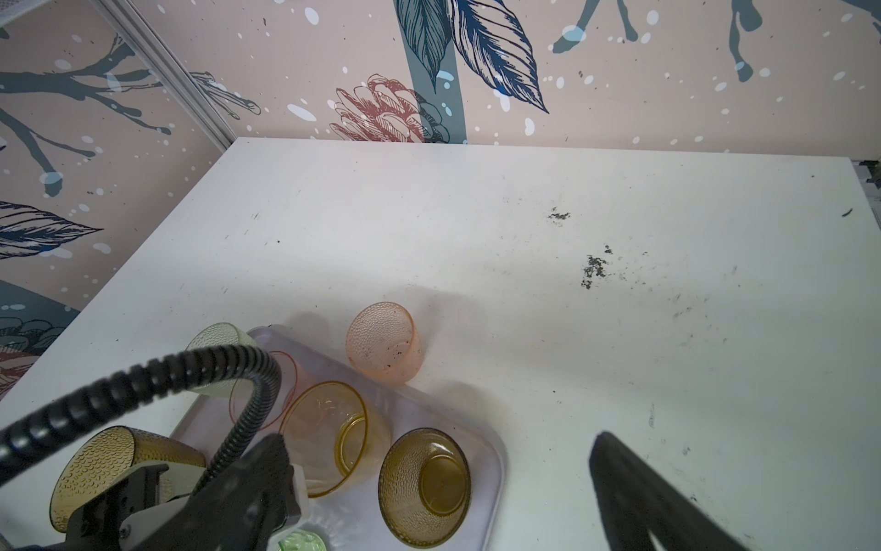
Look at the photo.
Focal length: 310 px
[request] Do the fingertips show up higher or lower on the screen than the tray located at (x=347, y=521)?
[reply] higher
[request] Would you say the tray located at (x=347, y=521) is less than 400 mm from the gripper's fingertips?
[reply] yes
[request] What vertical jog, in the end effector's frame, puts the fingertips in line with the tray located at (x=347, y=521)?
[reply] down by 255 mm
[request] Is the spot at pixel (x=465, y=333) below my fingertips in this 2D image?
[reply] no
